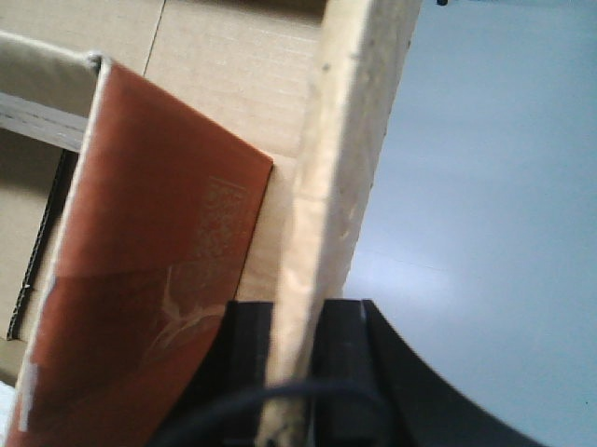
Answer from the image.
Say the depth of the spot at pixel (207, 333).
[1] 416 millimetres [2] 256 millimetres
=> [2]
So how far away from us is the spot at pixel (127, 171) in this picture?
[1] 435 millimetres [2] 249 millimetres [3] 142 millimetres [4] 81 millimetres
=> [3]
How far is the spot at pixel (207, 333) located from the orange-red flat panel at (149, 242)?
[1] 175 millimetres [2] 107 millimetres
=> [2]
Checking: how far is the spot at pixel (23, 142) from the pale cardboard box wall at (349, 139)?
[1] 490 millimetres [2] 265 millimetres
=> [2]
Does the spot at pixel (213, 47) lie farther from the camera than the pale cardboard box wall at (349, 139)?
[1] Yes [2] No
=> [1]
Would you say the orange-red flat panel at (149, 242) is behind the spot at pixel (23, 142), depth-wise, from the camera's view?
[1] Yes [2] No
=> [2]
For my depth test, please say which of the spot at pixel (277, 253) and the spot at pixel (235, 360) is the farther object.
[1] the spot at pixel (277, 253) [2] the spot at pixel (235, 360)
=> [1]
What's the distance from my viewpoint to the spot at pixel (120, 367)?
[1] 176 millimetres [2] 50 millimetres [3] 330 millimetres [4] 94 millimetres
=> [1]
